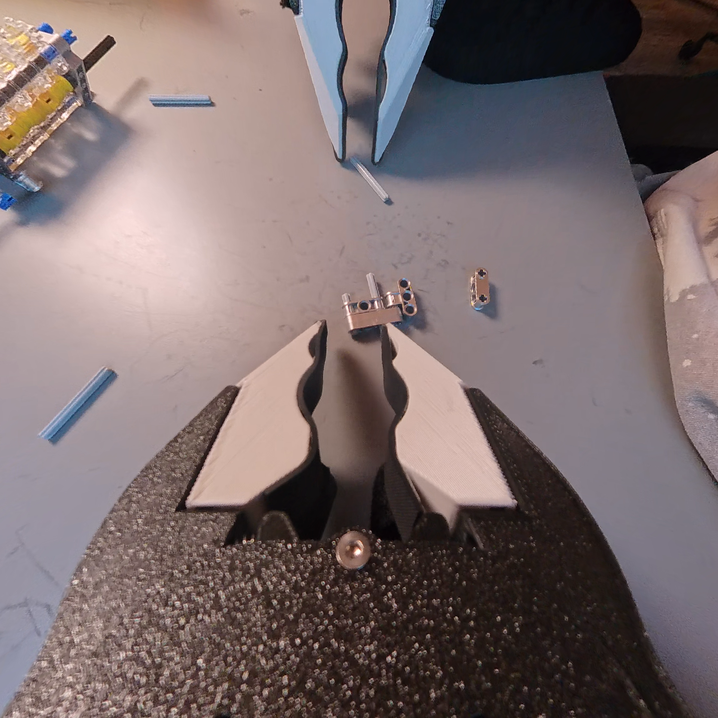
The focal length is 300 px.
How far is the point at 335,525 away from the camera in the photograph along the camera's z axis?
139 mm

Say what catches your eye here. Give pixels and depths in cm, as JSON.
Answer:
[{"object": "short grey two-hole link", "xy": [480, 288], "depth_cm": 17.0}]

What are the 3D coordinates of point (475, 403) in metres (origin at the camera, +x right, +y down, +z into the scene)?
(0.035, 0.013, 0.090)

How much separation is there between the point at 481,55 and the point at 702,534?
31.9 cm

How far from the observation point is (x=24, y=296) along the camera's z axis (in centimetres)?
16.1

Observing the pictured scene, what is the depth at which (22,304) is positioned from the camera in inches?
6.30

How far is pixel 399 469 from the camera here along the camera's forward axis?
7.1 cm

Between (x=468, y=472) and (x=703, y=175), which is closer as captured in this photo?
(x=468, y=472)

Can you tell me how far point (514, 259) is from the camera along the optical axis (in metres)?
0.185

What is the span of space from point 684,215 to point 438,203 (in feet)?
0.500

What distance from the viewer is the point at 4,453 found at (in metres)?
0.139

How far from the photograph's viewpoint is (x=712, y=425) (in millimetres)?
139

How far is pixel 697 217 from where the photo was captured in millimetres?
184

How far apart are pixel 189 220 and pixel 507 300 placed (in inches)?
7.69

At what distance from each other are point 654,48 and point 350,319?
220.8 cm

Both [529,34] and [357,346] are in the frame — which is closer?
[357,346]

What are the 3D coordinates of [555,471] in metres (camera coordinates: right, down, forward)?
(0.046, 0.026, 0.070)
